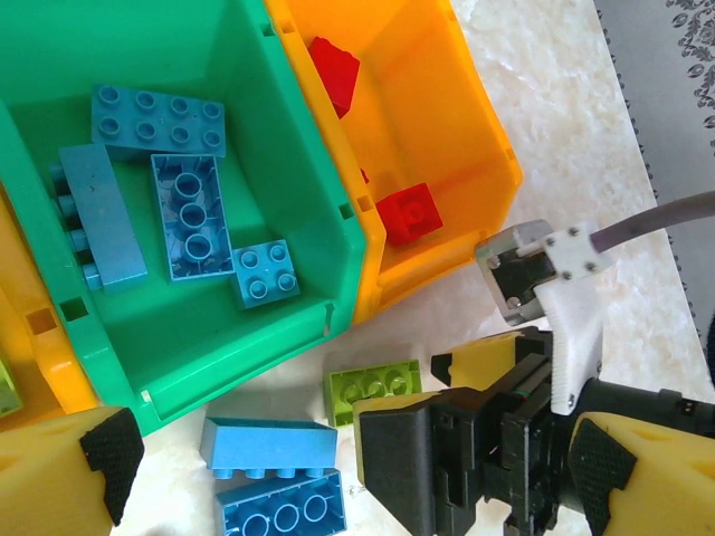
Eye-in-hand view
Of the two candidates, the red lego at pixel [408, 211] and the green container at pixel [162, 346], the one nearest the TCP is the green container.
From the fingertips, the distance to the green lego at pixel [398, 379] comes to 18.8 cm.
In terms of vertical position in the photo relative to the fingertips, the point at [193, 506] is further down.
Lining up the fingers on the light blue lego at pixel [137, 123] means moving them 10.8 cm to the left and 4.3 cm up.
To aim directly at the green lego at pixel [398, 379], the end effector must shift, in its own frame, down.
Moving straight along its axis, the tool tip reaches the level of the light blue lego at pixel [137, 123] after 15.8 cm.
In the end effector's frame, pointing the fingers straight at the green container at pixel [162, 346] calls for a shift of 9.7 cm to the left and 6.1 cm down.
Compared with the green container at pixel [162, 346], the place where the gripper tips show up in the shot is lower.
